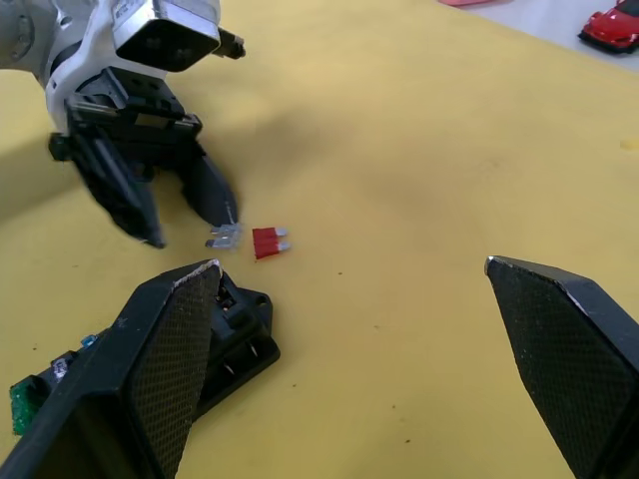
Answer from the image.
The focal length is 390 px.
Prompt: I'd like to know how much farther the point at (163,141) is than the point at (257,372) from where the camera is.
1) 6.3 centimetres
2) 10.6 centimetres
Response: 1

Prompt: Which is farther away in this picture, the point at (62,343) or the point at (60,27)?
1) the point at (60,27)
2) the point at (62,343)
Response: 1

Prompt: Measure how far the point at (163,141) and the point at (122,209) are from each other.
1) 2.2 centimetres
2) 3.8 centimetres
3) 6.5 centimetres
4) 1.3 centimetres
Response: 3

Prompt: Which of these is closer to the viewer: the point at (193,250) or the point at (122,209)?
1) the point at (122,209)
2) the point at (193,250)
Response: 1

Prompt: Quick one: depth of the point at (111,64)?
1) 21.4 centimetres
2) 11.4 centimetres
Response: 1

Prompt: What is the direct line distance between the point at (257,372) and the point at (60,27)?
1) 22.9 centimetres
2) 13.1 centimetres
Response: 1

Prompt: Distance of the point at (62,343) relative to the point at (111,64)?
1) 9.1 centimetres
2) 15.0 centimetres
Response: 2

